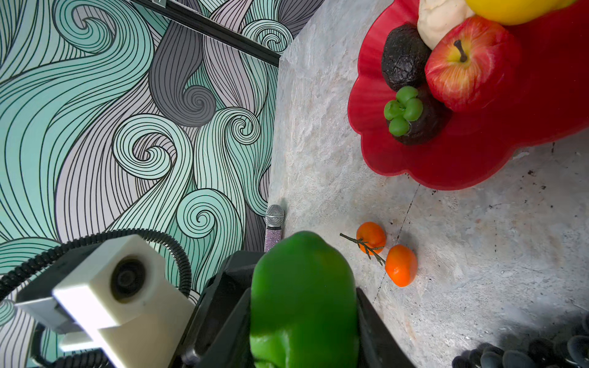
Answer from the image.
<question>With the camera held level facing north, which way from centre lies the red apple, west or east?</question>
<answer>East.</answer>
<question>Say someone nudges the avocado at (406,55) straight toward the middle of the picture. Would it slide left or right?</question>
<answer>Left.</answer>
